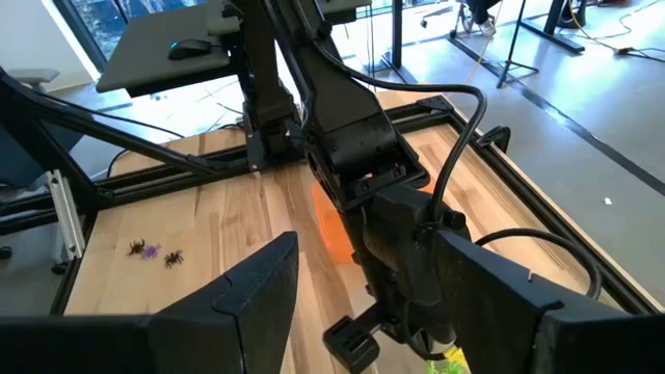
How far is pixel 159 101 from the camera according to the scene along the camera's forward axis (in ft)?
8.53

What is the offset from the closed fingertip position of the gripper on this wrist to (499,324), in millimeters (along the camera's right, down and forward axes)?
(23, 10, -39)

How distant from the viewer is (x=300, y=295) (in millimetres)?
471

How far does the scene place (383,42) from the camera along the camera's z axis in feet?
9.80

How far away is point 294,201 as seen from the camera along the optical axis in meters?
0.60

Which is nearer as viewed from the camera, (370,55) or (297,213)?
(297,213)

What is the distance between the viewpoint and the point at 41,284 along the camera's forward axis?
1.55 meters

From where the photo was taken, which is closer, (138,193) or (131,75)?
(138,193)

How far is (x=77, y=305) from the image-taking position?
19.38 inches

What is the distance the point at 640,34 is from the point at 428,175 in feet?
12.12

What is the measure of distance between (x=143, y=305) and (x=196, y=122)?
6.507 feet

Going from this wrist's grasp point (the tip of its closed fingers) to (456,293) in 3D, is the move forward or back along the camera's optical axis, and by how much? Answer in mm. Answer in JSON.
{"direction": "back", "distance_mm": 20}

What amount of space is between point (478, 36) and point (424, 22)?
51.9 cm

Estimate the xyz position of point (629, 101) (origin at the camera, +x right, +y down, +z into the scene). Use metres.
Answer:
(1.889, -0.560, 2.172)

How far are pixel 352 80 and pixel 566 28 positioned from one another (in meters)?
3.68

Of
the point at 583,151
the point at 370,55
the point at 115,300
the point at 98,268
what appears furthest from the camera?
the point at 370,55

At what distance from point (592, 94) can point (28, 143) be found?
2877mm

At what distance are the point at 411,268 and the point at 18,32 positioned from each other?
3766mm

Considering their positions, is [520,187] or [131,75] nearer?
[520,187]

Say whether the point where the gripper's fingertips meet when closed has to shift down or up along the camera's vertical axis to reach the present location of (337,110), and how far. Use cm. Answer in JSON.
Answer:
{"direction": "up", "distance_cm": 8.3}

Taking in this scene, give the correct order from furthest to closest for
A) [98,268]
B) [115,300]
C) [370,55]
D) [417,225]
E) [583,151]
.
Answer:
[370,55] > [583,151] > [98,268] > [115,300] > [417,225]

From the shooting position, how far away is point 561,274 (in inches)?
17.82

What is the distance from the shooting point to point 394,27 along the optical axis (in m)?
2.58

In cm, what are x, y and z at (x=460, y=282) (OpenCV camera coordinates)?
(3.1, 2.4, 8.6)

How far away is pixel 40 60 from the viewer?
2.80m

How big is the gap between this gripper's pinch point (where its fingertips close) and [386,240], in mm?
131

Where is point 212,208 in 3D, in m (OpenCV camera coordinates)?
(-0.230, 0.038, 0.612)
